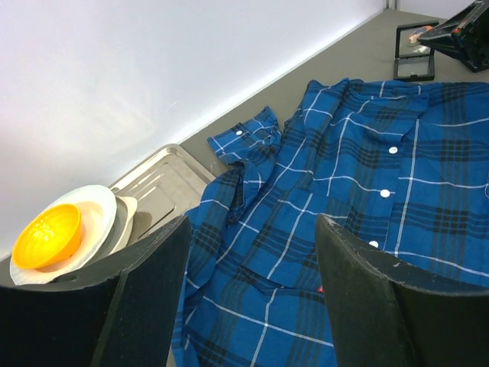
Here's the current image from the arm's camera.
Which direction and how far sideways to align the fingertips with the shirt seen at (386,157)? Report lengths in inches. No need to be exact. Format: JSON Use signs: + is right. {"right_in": 8}
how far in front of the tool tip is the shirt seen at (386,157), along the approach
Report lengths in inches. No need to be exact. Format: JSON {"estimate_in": 10}
